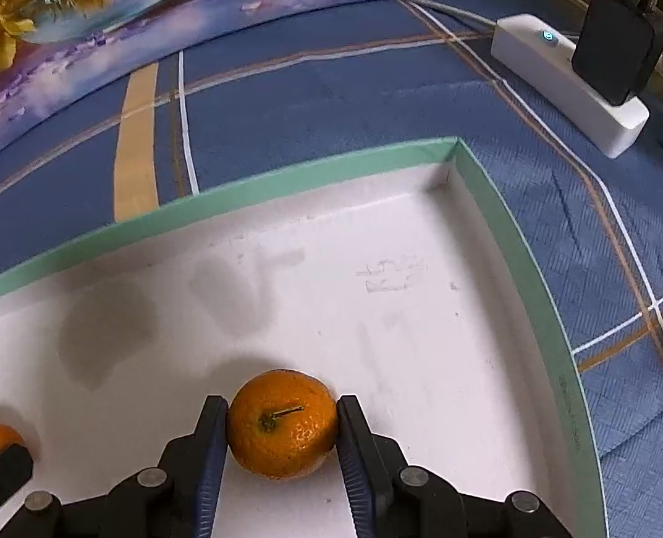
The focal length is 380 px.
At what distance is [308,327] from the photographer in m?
0.14

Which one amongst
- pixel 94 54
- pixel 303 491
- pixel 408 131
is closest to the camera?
pixel 303 491

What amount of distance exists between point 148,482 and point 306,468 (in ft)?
0.16

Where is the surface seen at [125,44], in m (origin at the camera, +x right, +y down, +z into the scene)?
(-0.154, -0.187, 0.232)

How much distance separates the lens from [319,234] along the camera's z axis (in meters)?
0.16

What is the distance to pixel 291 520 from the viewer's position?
112 millimetres

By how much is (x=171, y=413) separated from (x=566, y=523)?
0.533 ft

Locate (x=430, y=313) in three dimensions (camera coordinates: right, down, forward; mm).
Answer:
(39, 17, 144)

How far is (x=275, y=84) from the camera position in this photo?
21.3cm

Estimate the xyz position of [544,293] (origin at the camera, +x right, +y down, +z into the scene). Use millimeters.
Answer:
(74, 6, 116)

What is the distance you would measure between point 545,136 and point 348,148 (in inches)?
4.58

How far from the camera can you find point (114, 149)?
20.0 cm

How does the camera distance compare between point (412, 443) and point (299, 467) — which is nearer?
point (299, 467)

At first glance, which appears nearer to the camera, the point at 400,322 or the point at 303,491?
the point at 303,491

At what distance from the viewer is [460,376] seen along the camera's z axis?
13.2 centimetres

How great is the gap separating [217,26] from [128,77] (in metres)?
0.08

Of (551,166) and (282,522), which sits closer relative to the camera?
(282,522)

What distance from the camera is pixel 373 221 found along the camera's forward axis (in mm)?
164

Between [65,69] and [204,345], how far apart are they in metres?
0.27

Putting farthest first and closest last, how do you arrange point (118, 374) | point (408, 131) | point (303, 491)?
1. point (408, 131)
2. point (118, 374)
3. point (303, 491)

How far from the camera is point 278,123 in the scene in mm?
193

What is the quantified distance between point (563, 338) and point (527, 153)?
112 millimetres

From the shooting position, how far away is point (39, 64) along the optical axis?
209 millimetres
